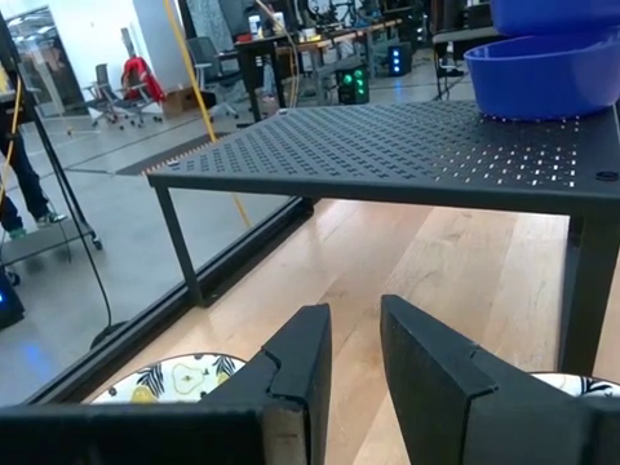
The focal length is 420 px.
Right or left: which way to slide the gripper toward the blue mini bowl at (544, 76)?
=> Right
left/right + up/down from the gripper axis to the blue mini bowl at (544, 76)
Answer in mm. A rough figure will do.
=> 139 millimetres to the right, 61 millimetres up
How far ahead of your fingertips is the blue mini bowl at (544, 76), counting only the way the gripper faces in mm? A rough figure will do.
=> Approx. 189 millimetres
